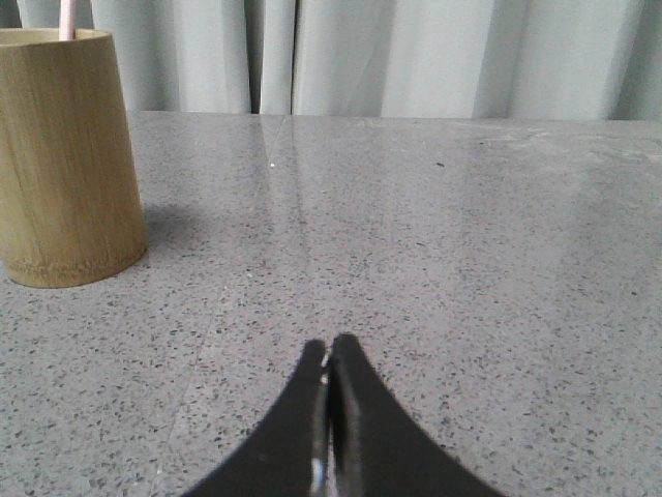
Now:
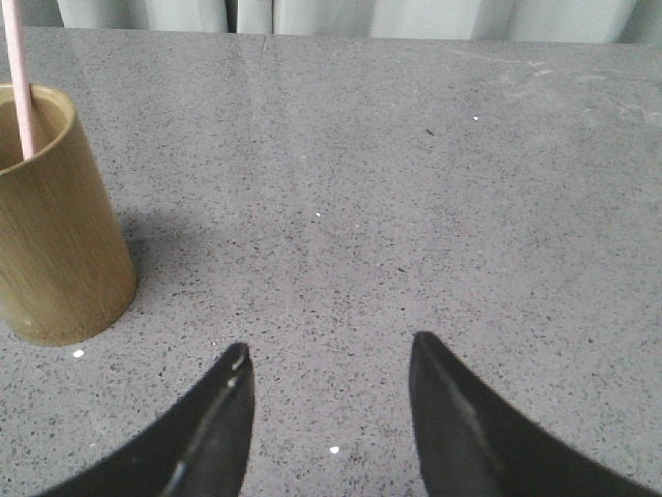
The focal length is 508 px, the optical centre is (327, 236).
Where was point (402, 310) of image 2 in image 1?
[424, 270]
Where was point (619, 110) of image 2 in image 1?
[621, 153]
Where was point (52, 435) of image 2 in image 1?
[32, 352]
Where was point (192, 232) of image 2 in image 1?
[206, 218]
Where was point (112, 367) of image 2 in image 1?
[109, 303]
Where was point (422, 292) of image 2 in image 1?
[444, 258]
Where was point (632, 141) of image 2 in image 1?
[640, 170]
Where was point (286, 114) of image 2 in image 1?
[302, 154]
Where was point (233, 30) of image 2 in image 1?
[256, 112]
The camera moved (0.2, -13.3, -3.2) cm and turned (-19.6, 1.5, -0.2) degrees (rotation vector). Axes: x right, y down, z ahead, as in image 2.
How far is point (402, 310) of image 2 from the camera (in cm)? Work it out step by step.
Match in image 1: (424, 270)
Lens distortion: small
With the camera's turn undone = (424, 270) rotated by (19.6, -1.5, 0.2) degrees = (414, 93)
Parallax in y = 93 - 310 = -217 px
Pixels from centre = 93 - 236 = -143 px
Depth = (focal length * move down - pixels from centre * move ahead) / parallax = (508 * (-13.3) - (-143) * (-3.2)) / (-217) = (-6756.4 - 457.6) / (-217) = -7214 / (-217) = 33.2 cm
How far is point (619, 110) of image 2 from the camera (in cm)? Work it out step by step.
Match in image 1: (621, 153)
Lens distortion: small
With the camera's turn undone = (621, 153) rotated by (19.6, -1.5, 0.2) degrees = (639, -40)
Parallax in y = -40 - 110 = -150 px
Pixels from centre = -40 - 236 = -276 px
Depth = (focal length * move down - pixels from centre * move ahead) / parallax = (508 * (-13.3) - (-276) * (-3.2)) / (-150) = (-6756.4 - 883.2) / (-150) = -7639.6 / (-150) = 50.9 cm
